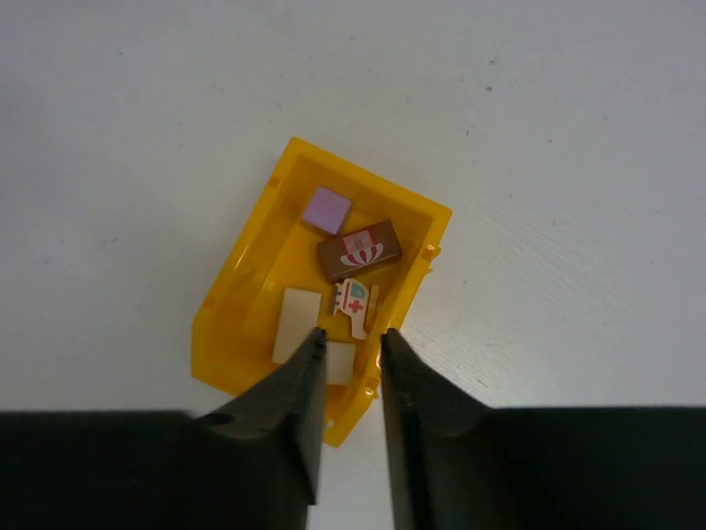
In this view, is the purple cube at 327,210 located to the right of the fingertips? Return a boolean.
false

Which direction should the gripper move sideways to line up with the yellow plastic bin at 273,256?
left

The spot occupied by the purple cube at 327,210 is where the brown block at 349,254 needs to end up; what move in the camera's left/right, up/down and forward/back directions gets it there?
left: 0.7 inches, up: 1.3 inches, forward: 0.2 inches

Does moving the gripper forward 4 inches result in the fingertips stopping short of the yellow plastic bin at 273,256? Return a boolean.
true

